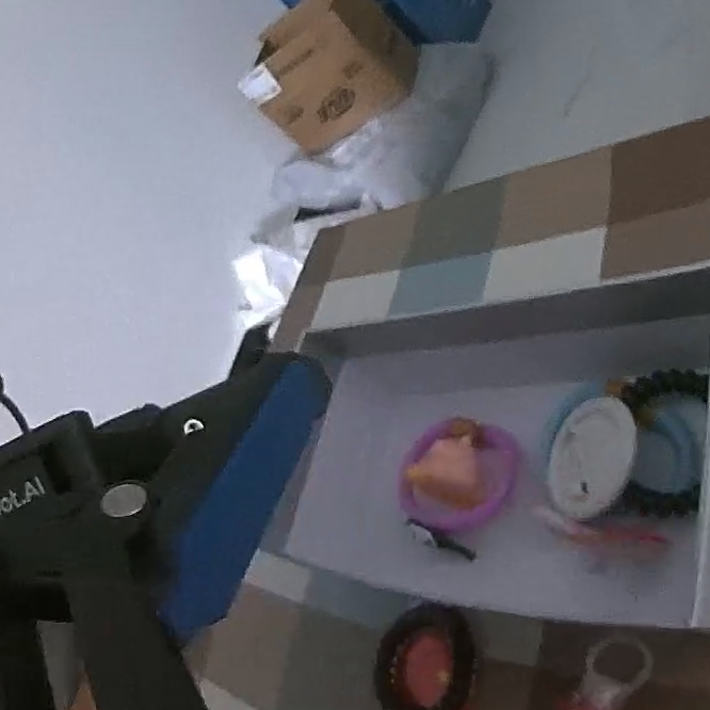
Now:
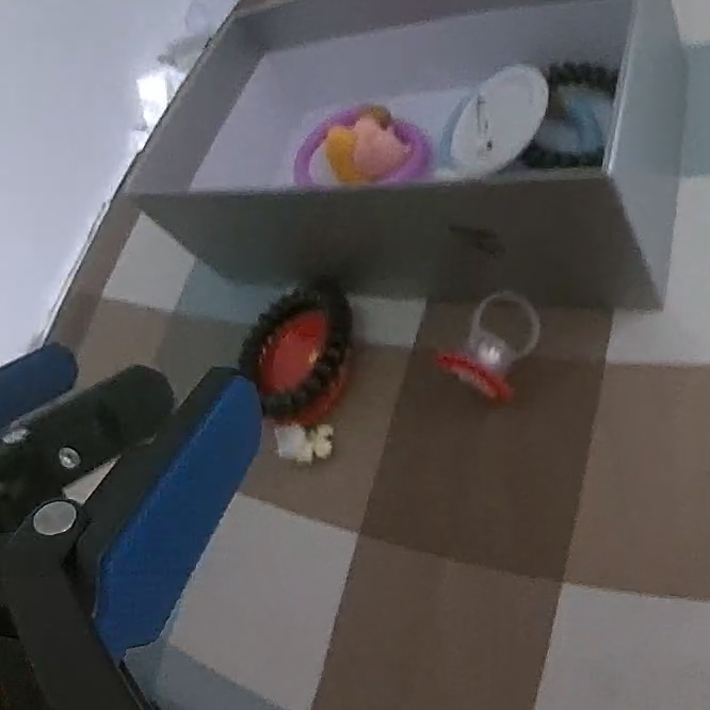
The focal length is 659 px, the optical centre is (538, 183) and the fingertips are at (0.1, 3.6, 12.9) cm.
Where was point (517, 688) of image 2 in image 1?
out of view
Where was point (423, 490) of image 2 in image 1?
out of view
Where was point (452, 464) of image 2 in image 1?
out of view
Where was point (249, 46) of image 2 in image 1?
[330, 353]
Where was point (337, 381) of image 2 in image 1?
[467, 702]
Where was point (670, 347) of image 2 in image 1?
out of view
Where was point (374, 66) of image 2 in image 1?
[460, 369]
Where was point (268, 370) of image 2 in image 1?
[401, 681]
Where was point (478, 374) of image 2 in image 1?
out of view
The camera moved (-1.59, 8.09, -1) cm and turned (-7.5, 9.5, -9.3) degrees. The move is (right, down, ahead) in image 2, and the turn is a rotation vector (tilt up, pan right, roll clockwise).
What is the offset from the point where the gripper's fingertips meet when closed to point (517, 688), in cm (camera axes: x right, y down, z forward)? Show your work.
Same point in image 1: out of view, so can't triangulate
Depth ≈ 12.8 cm
Right of the camera ≈ -0.5 cm
Down from the camera ≈ 12.5 cm
From the fingertips = (right, down, depth) - fingertips = (-0.5, 12.5, 12.8) - (0.1, 3.6, 12.9) = (-0.6, 8.9, -0.1) cm
Between the fingers? no
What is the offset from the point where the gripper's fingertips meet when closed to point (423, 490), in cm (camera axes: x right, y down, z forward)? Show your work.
Same point in image 1: out of view, so can't triangulate
Depth ≈ 17.0 cm
Right of the camera ≈ -3.3 cm
Down from the camera ≈ 8.7 cm
From the fingertips = (right, down, depth) - fingertips = (-3.3, 8.7, 17.0) - (0.1, 3.6, 12.9) = (-3.4, 5.1, 4.1) cm
Between the fingers? no
